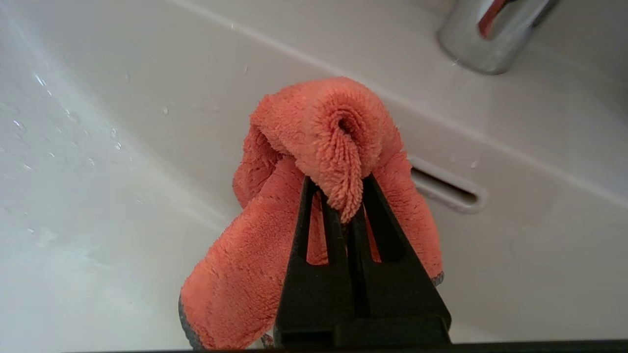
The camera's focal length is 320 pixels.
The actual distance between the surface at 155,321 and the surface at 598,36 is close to 321 mm.
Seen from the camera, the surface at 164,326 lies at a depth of 162 mm.
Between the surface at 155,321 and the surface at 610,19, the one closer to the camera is the surface at 155,321.
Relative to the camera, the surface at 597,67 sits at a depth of 216 mm.
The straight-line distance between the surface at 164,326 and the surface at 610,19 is 322 mm.
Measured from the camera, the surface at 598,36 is 206 mm away.
